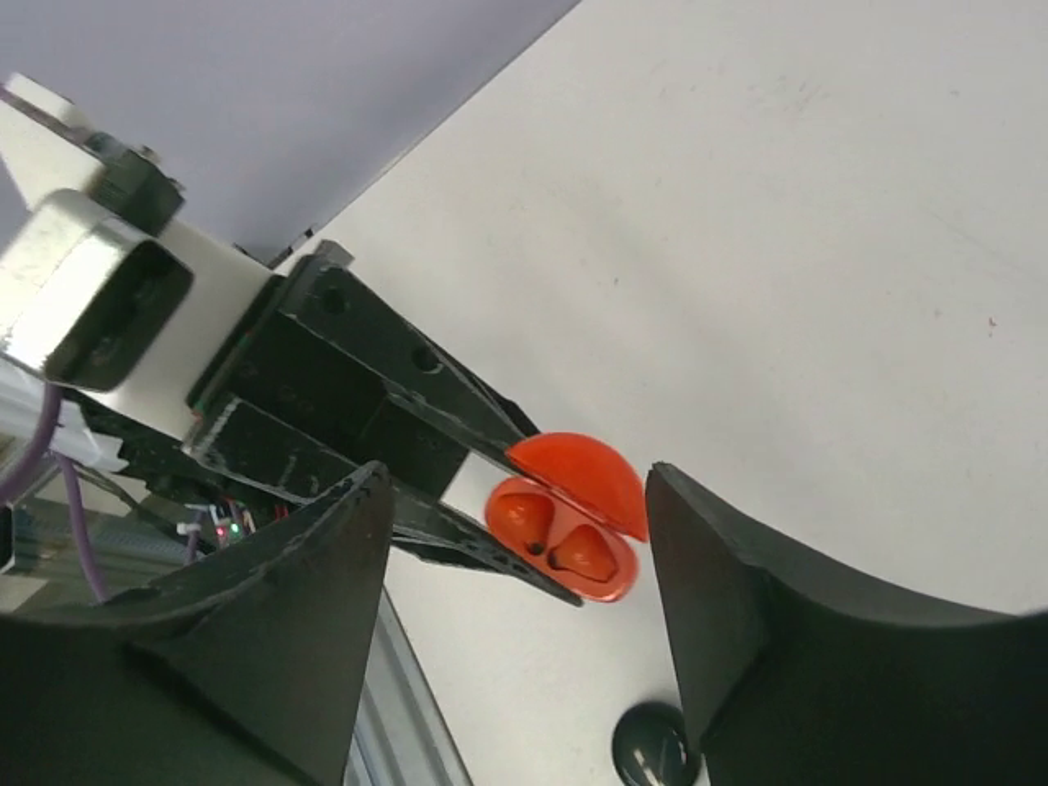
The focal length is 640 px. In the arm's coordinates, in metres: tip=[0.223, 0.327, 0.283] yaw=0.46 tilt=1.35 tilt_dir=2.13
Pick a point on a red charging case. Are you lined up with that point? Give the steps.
Red charging case: pixel (565, 516)
Spot straight below the gripper: (570, 508)
Offset right in the image ~ -0.004 m
Offset up in the image ~ 0.000 m
Image right, in the arm's axes = (cos(yaw), sin(yaw)) = (cos(0.46), sin(0.46)) = (0.896, 0.444)
Image up, in the arm's axes = (-sin(yaw), cos(yaw)) = (-0.444, 0.896)
Move = offset right * image right + offset up * image up = -0.004 * (0.896, 0.444) + 0.000 * (-0.444, 0.896) = (-0.004, -0.002) m
Target = tip + move = (0.223, 0.327) + (-0.004, -0.002) = (0.219, 0.325) m
Distance to move = sqrt((-0.004)**2 + (-0.002)**2) = 0.004 m
Lined up (within 0.02 m)? 0.004 < 0.02, so yes
